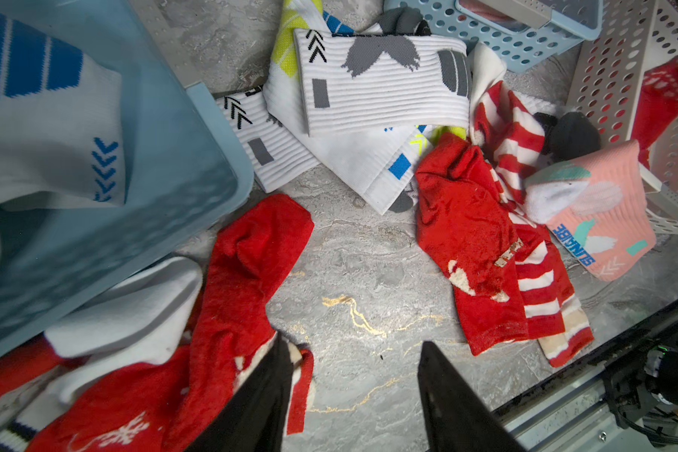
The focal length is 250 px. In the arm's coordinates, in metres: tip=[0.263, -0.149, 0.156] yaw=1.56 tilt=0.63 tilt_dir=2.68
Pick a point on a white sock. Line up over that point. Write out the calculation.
White sock: pixel (58, 137)
Spot straight below the gripper: (308, 287)
Offset right in the picture ≈ -0.150 m
Offset up in the picture ≈ 0.095 m
Picture right, in the arm's axes = (cos(yaw), sin(yaw)) = (cos(1.56), sin(1.56)) = (0.011, 1.000)
Picture up, in the arm's axes = (-sin(yaw), cos(yaw)) = (-1.000, 0.011)
Move = offset right × picture right + offset up × picture up = -0.150 × (0.011, 1.000) + 0.095 × (-1.000, 0.011) = (-0.097, -0.149) m
Target = tip + move = (0.263, -0.149) + (-0.097, -0.149) = (0.166, -0.298) m
Length of the move = √((-0.097)² + (-0.149)²) = 0.178 m
Already lined up (within 0.02 m)? 0.178 ≥ 0.02, so no
